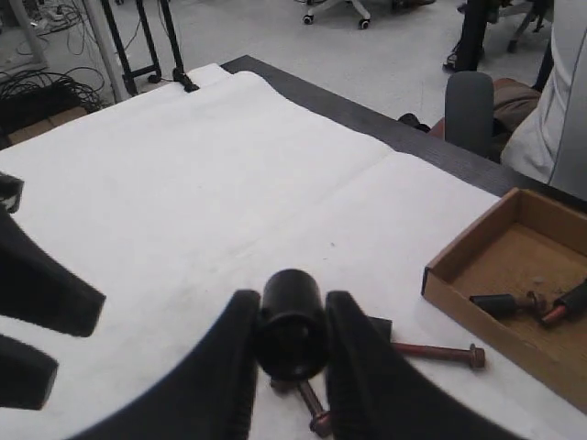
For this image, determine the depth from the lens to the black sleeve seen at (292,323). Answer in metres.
The camera is 0.106 metres from the black sleeve seen at (292,323).
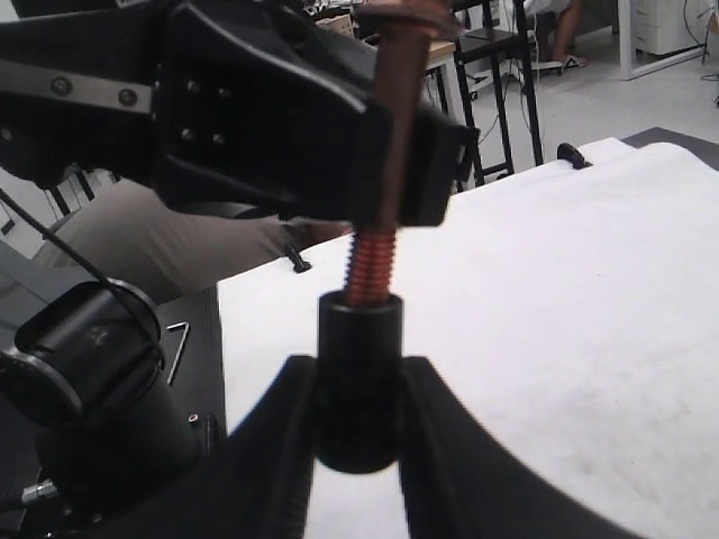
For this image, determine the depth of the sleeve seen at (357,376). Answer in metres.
The camera is 0.106 metres from the sleeve seen at (357,376).
